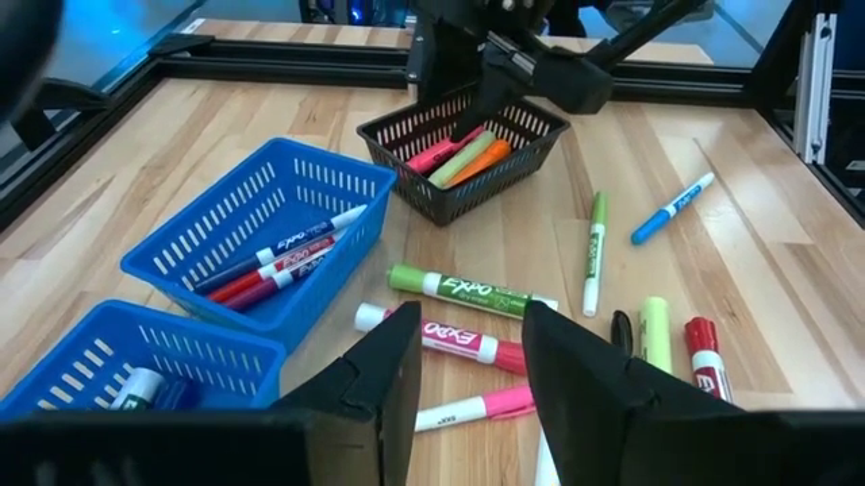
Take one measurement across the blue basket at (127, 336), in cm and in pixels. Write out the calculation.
Real span ~ 11.8 cm
Edges: (39, 361), (284, 349)
Span in pixels = sqrt((284 - 39)**2 + (361 - 349)**2) = 245 px
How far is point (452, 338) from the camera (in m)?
0.277
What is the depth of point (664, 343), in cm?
28.1
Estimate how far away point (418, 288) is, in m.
0.311
